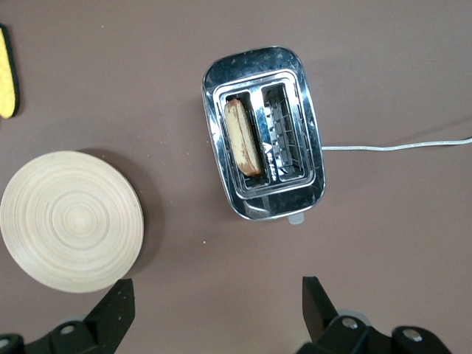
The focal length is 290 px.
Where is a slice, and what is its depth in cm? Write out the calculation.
Position in the image: (243, 145)
Edges: (231, 100), (251, 176)
Size in the image = sqrt((251 - 231)^2 + (176 - 100)^2) = 79 px
Physical size ≈ 10.9 cm
Distance = focal length * physical size / size in the image = 290 * 10.9 / 79 = 40.0 cm
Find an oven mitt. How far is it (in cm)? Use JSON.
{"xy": [7, 106], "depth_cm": 58.3}
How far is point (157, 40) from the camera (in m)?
0.566
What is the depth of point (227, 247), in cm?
62.5
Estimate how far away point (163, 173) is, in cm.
60.8
